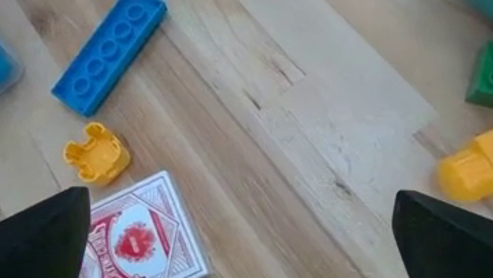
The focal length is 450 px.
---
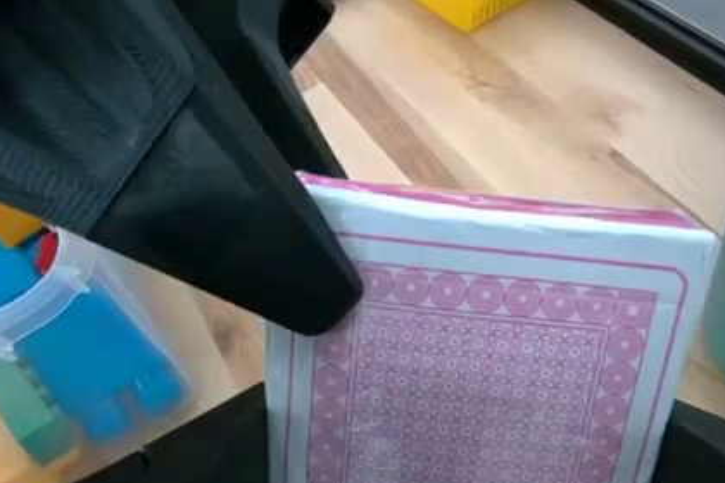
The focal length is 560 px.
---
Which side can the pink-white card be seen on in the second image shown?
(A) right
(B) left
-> (A) right
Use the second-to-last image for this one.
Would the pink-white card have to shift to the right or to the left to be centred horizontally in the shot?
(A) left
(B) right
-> (B) right
